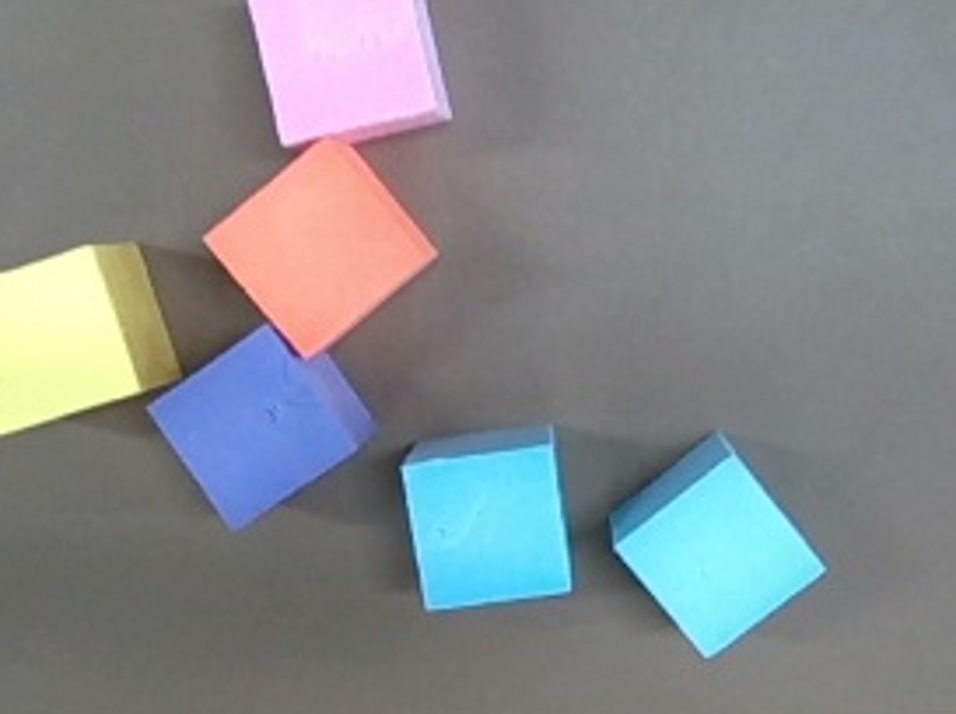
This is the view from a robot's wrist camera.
The span of the orange block at 316,239 from edge to edge is 6.5 cm.
The carried block at 61,334 and the orange block at 316,239 are 10.6 cm apart.
The image puts the purple block at 264,421 at a depth of 52.6 cm.
Along the camera's viewing axis, the carried block at 61,334 is 52.0 cm out.
